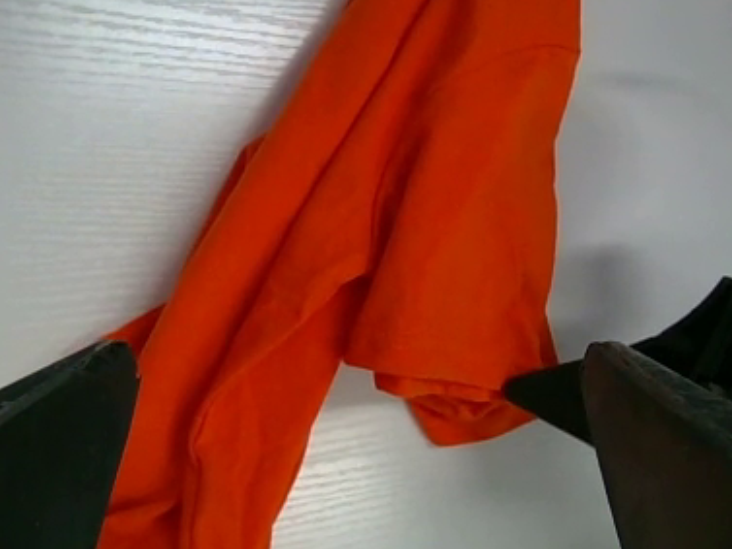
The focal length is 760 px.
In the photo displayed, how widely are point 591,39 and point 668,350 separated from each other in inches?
7.83

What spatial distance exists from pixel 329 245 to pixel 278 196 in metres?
0.030

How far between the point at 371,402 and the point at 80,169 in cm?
17.9

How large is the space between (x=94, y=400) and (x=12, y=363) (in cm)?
20.1

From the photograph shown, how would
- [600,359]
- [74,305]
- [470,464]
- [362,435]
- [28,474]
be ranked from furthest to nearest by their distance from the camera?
[470,464]
[362,435]
[74,305]
[600,359]
[28,474]

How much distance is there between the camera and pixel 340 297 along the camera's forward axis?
0.339 meters

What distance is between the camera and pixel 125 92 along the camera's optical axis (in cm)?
32.1

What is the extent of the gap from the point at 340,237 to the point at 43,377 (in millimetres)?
215

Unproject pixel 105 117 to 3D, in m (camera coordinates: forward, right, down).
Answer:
(0.318, -0.108, -0.065)

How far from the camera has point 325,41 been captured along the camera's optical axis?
0.345 m

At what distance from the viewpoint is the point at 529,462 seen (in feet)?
1.460

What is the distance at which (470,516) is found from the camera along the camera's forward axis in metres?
0.427

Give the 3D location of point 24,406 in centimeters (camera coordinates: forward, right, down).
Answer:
(10.8, -4.8, 1.9)

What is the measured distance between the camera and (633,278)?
0.477 meters

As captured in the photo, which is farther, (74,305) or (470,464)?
(470,464)

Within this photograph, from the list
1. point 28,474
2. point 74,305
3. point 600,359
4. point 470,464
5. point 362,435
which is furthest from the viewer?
point 470,464

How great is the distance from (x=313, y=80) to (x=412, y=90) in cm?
4.6

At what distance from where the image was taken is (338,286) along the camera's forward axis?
1.083ft

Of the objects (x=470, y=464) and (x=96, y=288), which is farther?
(x=470, y=464)

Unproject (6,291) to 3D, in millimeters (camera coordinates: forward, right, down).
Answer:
(305, -143, 7)

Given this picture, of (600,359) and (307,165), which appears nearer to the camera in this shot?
(600,359)

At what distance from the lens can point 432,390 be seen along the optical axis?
0.358 metres

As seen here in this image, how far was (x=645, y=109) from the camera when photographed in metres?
0.472
